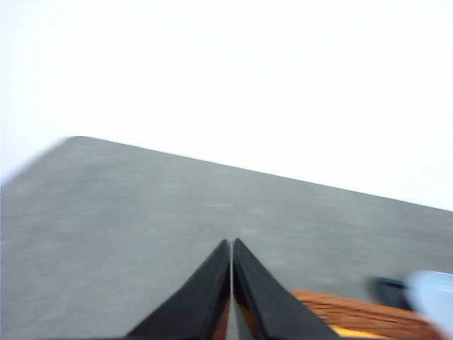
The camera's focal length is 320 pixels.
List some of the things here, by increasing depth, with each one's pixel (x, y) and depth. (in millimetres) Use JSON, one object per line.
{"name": "brown wicker basket", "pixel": [341, 312], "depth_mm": 378}
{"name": "black plastic object", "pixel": [390, 292], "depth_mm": 508}

